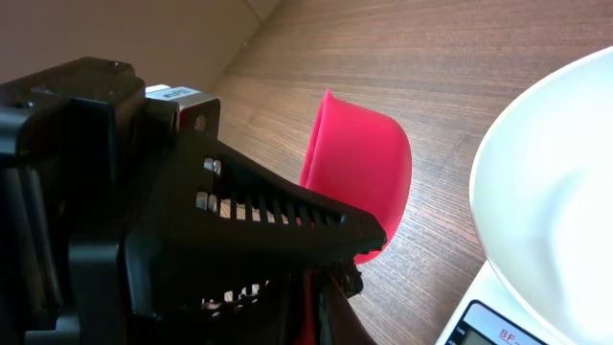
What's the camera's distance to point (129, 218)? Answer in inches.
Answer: Maybe 2.5in.
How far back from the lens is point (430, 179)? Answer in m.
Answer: Around 0.299m.
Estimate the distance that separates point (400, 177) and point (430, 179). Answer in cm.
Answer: Around 18.6cm.
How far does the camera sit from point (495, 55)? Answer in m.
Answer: I'd say 0.325m.
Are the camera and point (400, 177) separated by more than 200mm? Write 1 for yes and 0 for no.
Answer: 0
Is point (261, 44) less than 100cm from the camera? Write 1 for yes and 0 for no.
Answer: 1
